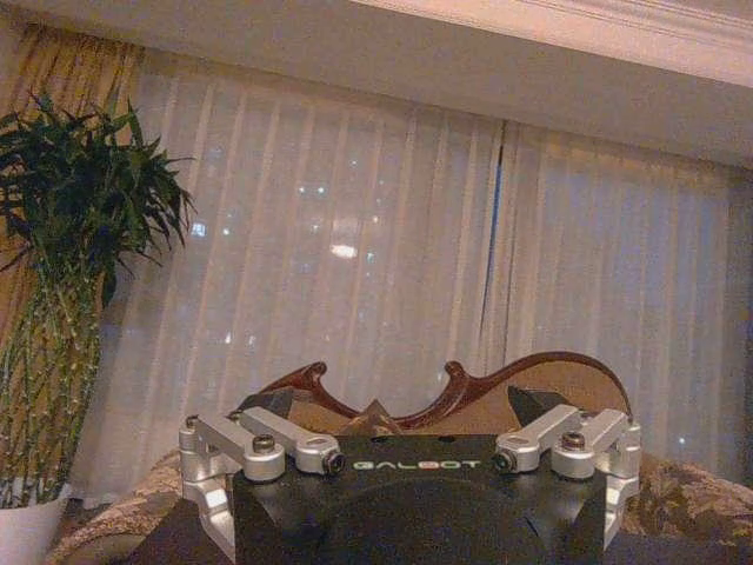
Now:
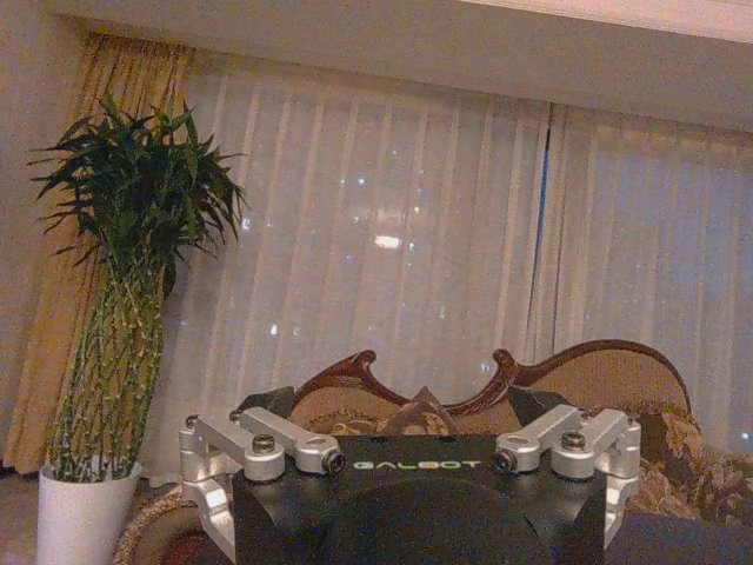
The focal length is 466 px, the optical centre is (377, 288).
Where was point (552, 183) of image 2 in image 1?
[504, 197]
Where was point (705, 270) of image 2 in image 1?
[645, 284]
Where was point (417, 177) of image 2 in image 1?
[372, 187]
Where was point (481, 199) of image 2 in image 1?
[436, 211]
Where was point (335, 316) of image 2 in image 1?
[287, 326]
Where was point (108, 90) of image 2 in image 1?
[46, 85]
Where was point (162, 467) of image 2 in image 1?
[98, 488]
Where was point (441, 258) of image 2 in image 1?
[396, 269]
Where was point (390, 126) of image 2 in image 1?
[346, 136]
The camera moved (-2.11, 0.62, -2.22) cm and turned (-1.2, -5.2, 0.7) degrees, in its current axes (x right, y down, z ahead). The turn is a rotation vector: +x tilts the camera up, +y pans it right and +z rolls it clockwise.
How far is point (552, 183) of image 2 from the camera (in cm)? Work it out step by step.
Same point in image 1: (504, 197)
Lens distortion: small
With the camera's turn undone = (504, 197) rotated by (1.2, 5.2, -0.7) degrees = (550, 182)
Shift in x = 550 - 552 = -2 px, too small to triangulate
Depth ~ 268.1 cm
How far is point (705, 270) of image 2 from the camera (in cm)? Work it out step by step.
Same point in image 1: (645, 284)
Lens distortion: small
With the camera's turn undone = (645, 284) rotated by (1.2, 5.2, -0.7) degrees = (705, 270)
Shift in x = 705 - 705 = 0 px, too small to triangulate
Depth ~ 265.7 cm
